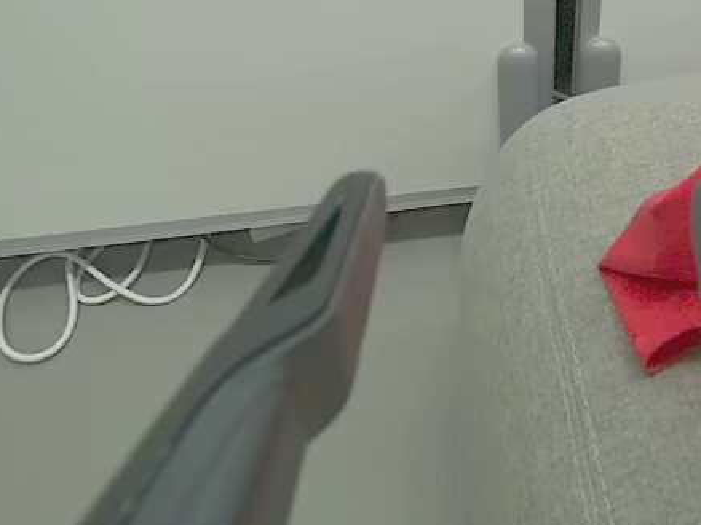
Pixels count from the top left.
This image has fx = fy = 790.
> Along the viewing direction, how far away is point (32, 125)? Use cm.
around 77.8 cm
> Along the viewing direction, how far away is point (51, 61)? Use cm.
around 73.5 cm
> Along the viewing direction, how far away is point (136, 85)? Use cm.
around 74.9 cm
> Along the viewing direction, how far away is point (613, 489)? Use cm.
around 26.1 cm
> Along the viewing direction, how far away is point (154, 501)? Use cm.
around 7.2 cm
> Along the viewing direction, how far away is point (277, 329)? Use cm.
around 8.8 cm
